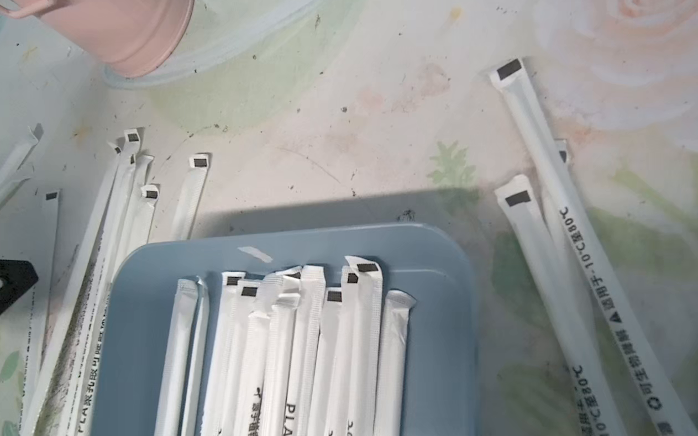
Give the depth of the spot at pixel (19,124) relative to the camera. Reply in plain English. Maybe 0.371 m.
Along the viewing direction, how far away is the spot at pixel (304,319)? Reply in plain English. Looks like 0.185 m.
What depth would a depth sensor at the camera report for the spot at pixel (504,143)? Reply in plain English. 0.179 m, roughly.
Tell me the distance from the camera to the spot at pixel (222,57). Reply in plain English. Looks like 0.277 m.
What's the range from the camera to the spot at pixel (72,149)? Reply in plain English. Roughly 0.325 m.
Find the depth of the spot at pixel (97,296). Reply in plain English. The camera is 0.266 m from the spot at pixel (97,296).
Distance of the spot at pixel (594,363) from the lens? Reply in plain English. That's 0.137 m.
